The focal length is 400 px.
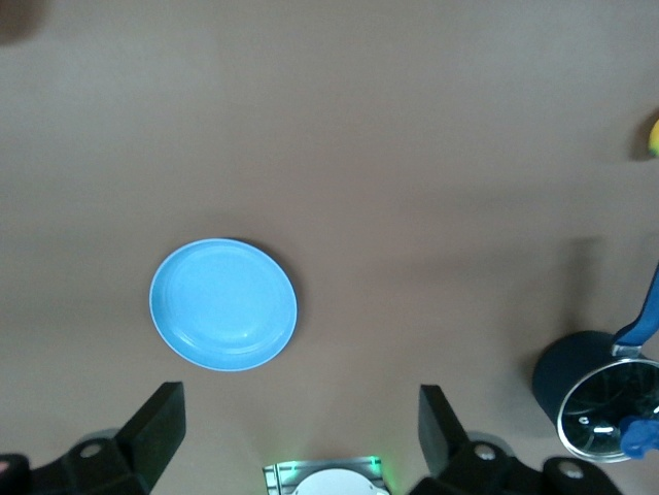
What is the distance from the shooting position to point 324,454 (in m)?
0.652

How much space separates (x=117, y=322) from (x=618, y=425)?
0.698m

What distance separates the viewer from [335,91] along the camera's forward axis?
0.476 meters

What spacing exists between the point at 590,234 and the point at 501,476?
54.8 centimetres

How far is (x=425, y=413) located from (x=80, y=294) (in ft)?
1.859

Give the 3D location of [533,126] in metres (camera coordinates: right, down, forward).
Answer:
(0.252, -0.153, 0.494)

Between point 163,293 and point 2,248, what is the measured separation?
21.9cm

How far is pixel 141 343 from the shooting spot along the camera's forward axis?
57.9 centimetres

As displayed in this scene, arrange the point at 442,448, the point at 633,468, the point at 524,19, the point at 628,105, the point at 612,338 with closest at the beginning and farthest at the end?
the point at 442,448, the point at 524,19, the point at 628,105, the point at 612,338, the point at 633,468

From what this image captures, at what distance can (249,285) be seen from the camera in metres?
0.548

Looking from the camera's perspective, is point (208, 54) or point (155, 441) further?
point (208, 54)

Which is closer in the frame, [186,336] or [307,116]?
[307,116]

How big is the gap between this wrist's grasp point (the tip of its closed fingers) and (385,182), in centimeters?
38.6

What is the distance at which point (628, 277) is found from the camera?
563 millimetres

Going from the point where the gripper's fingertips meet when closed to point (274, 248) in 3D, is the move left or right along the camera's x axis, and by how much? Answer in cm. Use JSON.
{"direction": "left", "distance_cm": 6.7}

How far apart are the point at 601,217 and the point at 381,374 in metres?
0.379

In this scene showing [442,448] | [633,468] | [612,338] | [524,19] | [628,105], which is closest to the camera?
[442,448]

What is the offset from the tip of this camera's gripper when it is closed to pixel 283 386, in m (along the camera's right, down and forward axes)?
(-0.063, 0.149, 0.444)

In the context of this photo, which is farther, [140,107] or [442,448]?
[140,107]

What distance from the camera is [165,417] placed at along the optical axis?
13.2 cm

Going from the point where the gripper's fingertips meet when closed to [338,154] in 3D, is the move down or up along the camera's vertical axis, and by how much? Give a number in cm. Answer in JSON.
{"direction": "up", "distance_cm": 17.9}

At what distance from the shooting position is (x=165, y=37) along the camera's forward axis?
454 mm

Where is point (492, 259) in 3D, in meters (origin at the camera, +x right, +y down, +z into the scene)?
(0.222, 0.014, 0.549)

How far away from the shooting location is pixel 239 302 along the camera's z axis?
55.6 centimetres

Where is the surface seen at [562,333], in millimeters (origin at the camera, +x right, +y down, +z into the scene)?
(344, 126, 589)

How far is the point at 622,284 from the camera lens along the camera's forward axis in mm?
565

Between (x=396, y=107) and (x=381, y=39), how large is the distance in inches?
3.07
